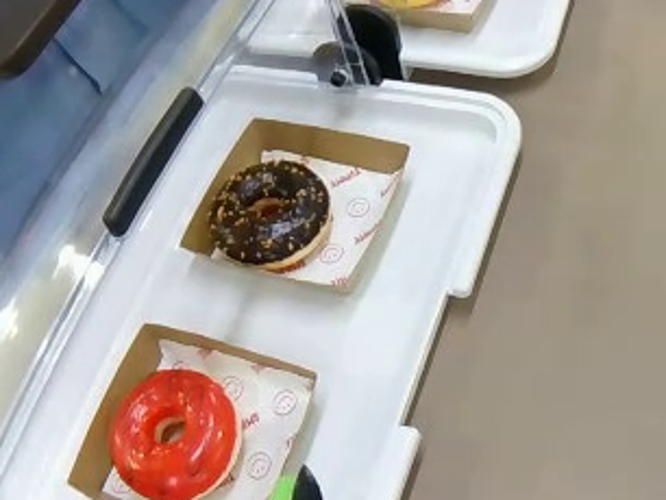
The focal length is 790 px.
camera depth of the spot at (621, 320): 0.51 meters
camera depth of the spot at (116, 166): 0.42 meters
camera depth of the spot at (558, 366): 0.50 meters
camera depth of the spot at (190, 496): 0.48 meters
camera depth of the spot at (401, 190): 0.59 meters
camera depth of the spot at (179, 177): 0.65 meters
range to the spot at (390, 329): 0.53 meters
